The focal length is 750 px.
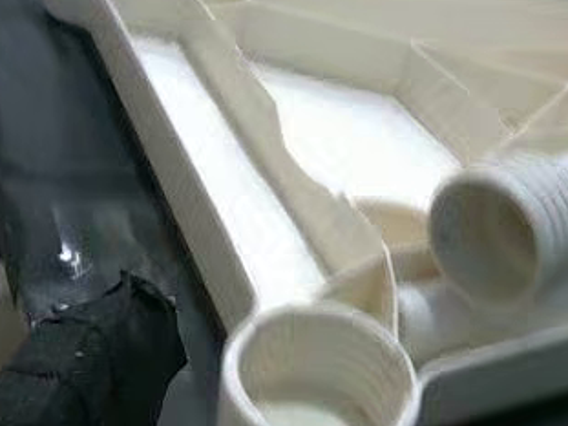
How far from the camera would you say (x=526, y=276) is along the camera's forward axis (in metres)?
0.225

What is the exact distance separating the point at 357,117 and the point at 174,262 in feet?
0.533

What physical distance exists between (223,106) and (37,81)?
92 mm

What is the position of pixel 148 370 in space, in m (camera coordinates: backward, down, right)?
(-0.097, 0.020, -0.017)

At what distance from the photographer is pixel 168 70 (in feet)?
1.349

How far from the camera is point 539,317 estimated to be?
0.235m

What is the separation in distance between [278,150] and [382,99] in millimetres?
118

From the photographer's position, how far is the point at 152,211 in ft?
1.033

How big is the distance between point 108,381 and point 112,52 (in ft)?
1.106

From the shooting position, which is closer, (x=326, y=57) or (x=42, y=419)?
(x=42, y=419)

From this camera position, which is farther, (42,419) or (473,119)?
(473,119)

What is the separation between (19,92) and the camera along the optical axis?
0.375 m

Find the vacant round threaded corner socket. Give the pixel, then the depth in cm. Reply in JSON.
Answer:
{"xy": [316, 406], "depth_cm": 22.4}

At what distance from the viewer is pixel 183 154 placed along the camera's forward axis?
304mm

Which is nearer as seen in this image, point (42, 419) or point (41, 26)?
point (42, 419)

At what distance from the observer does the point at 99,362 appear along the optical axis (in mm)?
81

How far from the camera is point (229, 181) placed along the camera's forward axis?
333 millimetres

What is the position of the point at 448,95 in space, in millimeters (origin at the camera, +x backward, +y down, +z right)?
(-407, -65, 91)
